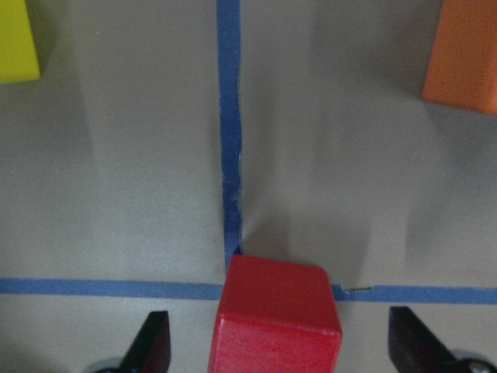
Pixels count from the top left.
The range from the camera to the red block is 14 centimeters.
